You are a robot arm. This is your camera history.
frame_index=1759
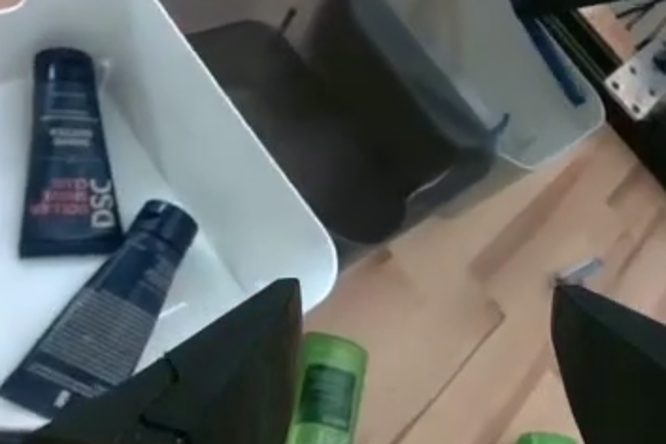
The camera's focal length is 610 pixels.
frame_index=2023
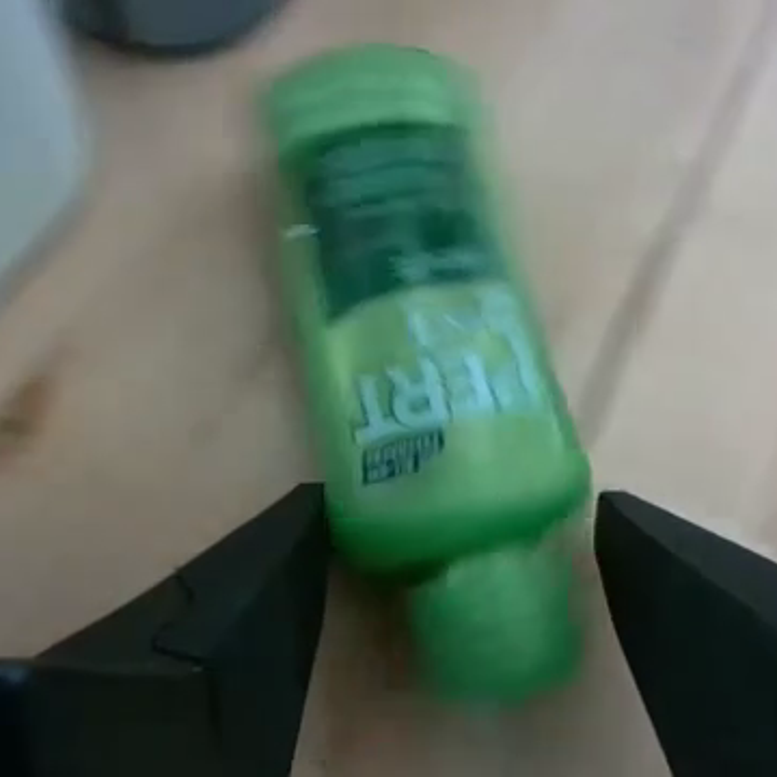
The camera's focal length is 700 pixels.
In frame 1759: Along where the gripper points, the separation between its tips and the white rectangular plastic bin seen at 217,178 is 0.189 m.
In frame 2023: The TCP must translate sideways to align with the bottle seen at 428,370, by 0.007 m to the left.
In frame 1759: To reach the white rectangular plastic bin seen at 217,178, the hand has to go left.
